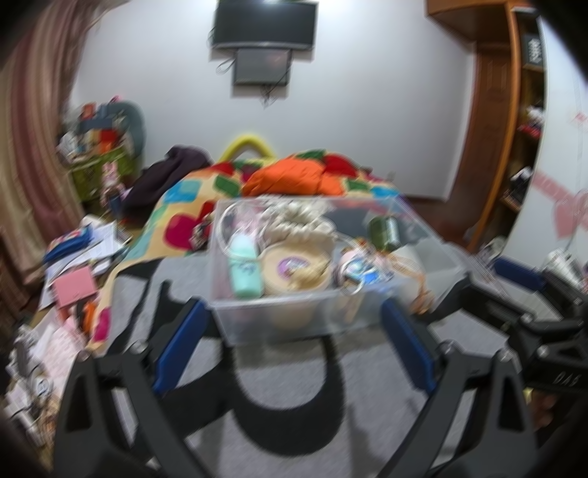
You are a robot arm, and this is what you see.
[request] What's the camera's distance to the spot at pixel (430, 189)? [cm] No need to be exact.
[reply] 215
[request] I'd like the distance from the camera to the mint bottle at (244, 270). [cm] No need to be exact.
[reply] 16
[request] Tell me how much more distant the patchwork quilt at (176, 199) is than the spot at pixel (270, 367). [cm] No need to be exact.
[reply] 51
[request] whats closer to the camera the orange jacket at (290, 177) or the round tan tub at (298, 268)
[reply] round tan tub
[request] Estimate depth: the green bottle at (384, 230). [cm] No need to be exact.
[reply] 29
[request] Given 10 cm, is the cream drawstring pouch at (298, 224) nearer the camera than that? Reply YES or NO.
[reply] NO
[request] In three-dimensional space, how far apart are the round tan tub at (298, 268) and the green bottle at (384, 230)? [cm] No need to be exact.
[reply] 16
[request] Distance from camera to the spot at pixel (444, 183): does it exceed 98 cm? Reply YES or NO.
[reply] YES
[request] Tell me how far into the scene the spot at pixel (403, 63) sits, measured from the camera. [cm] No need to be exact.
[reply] 134
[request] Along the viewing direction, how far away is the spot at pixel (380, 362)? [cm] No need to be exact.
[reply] 18
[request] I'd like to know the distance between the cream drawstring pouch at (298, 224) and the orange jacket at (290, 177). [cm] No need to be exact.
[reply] 29
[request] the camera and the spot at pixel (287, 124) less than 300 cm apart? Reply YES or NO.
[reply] YES
